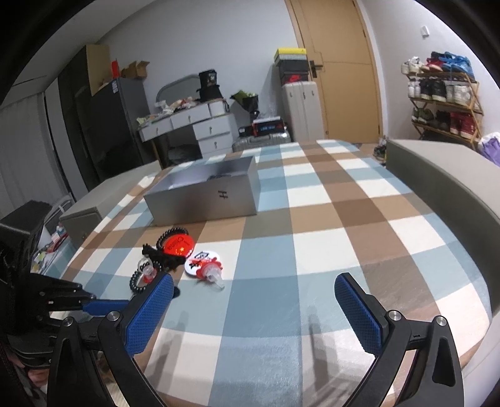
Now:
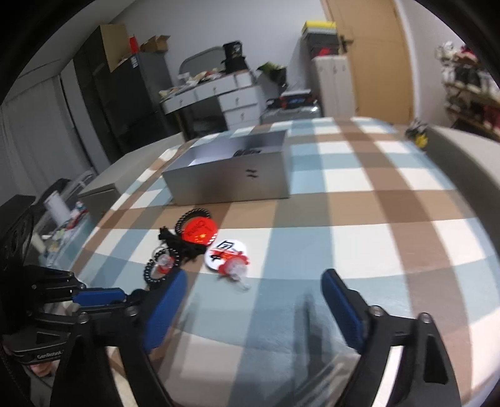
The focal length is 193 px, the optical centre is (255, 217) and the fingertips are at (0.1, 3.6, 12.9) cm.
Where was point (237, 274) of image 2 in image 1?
[213, 275]
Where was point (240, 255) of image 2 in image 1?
[214, 261]
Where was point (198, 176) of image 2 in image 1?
[176, 198]
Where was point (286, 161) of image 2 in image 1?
[253, 183]
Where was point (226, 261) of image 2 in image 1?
[203, 266]
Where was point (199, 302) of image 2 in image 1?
[181, 303]
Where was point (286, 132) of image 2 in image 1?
[253, 157]
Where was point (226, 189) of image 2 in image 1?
[201, 209]
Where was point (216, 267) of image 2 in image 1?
[195, 272]
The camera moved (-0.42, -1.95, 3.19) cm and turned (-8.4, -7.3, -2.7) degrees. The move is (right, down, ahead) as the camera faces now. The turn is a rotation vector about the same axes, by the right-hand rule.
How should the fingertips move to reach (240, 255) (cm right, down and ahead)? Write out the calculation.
Same point in image 1: (214, 261)
Lens distortion: too large to triangulate
Depth by eye ≈ 18.2 cm
Right of the camera = (x - centre x) × depth / focal length = (240 - 255) × 18.2 / 193 = -1.4 cm
Down from the camera = (y - centre y) × depth / focal length = (255 - 217) × 18.2 / 193 = 3.6 cm
Offset = (right, down, depth) - fingertips = (-1.4, 3.6, 18.2) - (0.1, 3.6, 12.9) = (-1.5, 0.0, 5.3) cm
If I closed now, would that point be between the fingertips? no
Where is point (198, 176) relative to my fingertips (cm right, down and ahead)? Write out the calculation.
Same point in image 1: (176, 198)
Lens distortion: small
With the camera's turn undone = (176, 198) rotated by (8.4, 7.3, 2.7) degrees = (203, 167)
Shift in y = 167 - 176 = -9 px, too small to triangulate
Depth by eye ≈ 25.2 cm
Right of the camera ≈ -7.8 cm
Down from the camera ≈ -5.6 cm
Offset = (right, down, depth) - fingertips = (-7.8, -5.6, 25.2) - (0.1, 3.6, 12.9) = (-7.9, -9.2, 12.3) cm
If I closed now, would that point be between the fingertips? no
